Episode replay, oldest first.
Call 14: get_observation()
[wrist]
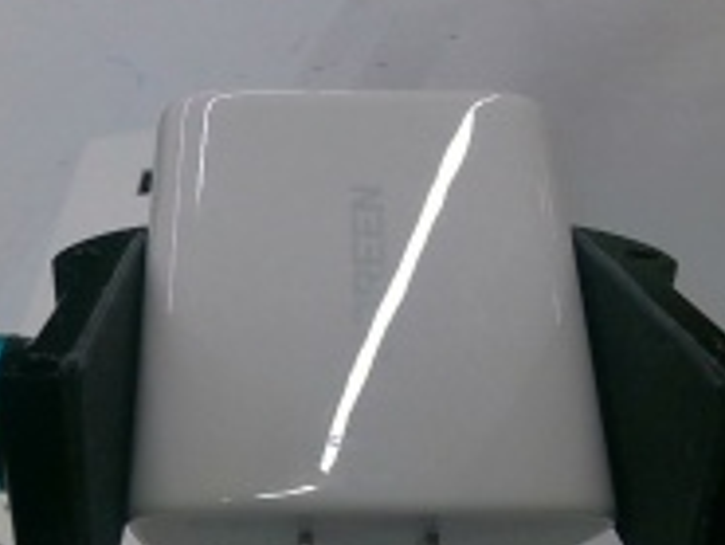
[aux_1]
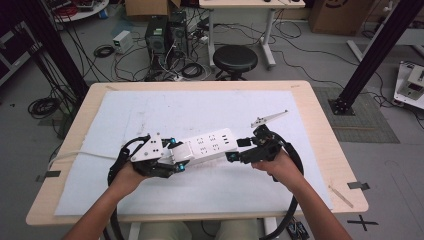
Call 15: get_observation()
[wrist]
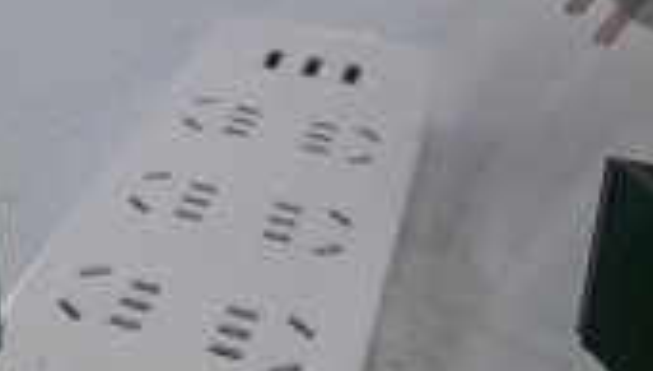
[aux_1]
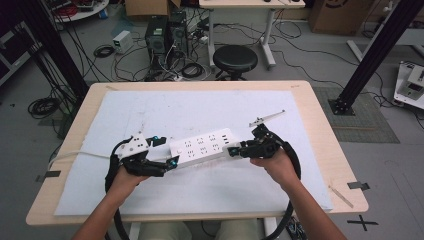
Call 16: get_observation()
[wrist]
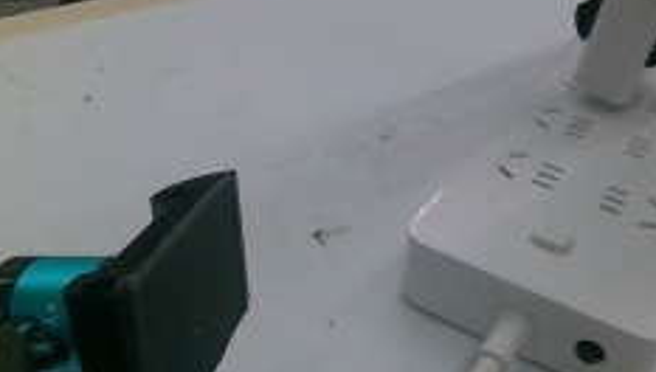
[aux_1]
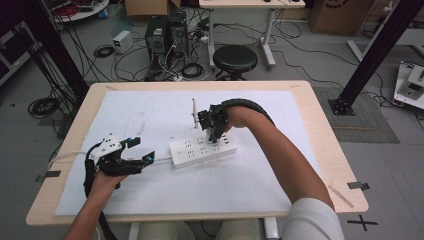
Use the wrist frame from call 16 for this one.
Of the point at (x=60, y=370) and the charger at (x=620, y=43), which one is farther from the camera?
Looks like the charger at (x=620, y=43).
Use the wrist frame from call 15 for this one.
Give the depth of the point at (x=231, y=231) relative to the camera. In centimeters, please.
Roughly 21.9 cm.
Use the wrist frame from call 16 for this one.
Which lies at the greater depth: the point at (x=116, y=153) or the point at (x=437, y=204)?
The farther one is the point at (x=116, y=153).
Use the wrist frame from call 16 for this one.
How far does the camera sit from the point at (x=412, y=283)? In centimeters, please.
The depth is 20.1 cm.
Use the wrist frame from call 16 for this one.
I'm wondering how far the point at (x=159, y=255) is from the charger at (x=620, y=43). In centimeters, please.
Just about 23.2 cm.
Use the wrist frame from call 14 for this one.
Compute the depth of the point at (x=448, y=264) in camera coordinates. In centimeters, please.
I'd say 10.3 cm.
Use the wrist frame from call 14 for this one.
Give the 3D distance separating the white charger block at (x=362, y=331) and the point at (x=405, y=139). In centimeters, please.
About 3.2 cm apart.
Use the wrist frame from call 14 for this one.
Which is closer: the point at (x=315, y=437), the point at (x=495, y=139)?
Closer: the point at (x=315, y=437)
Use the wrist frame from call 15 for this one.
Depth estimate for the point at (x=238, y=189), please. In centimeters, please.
Somewhere near 23.4 cm.
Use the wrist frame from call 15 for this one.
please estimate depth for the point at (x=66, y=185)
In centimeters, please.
That's 27.5 cm.
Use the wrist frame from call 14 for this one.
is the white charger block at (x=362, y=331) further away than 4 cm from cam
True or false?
true
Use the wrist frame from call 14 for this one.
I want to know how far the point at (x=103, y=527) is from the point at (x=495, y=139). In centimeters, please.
roughly 7.1 cm
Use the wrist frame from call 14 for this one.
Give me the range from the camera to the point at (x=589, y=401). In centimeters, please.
Approximately 9.7 cm.
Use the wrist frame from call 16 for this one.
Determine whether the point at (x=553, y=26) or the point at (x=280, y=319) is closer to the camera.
The point at (x=280, y=319) is nearer the lens.
